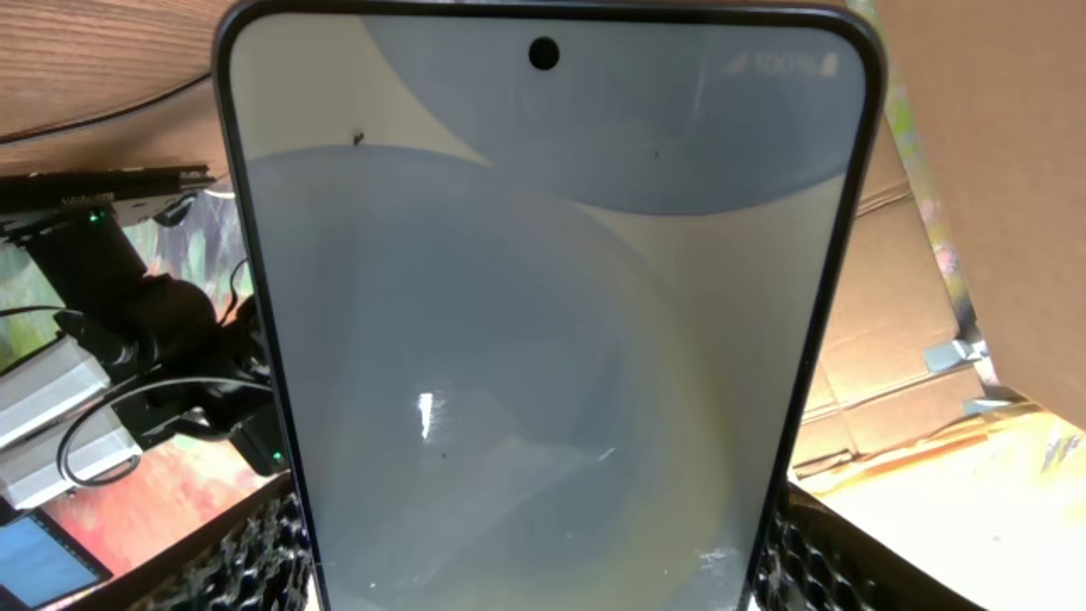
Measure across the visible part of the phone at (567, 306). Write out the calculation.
Physical size: about 7.3 cm
Opposite edges: (258, 304), (827, 309)
Size in pixels = sqrt((827 - 258)^2 + (309 - 304)^2) = 569 px
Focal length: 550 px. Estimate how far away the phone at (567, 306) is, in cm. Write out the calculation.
Distance = focal length * physical size / size in pixels = 550 * 7.3 / 569 = 7.1 cm
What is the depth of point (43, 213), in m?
0.390
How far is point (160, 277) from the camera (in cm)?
44.4
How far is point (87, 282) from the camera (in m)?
0.412
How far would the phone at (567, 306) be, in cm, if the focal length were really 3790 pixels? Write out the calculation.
Distance = focal length * physical size / size in pixels = 3790 * 7.3 / 569 = 48.6 cm
